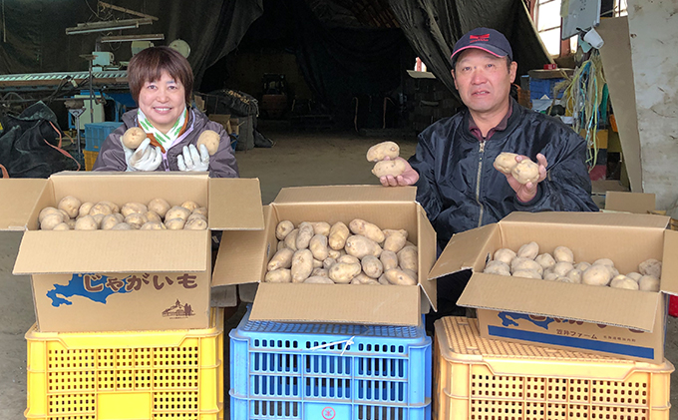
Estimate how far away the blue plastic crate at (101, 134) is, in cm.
500.0
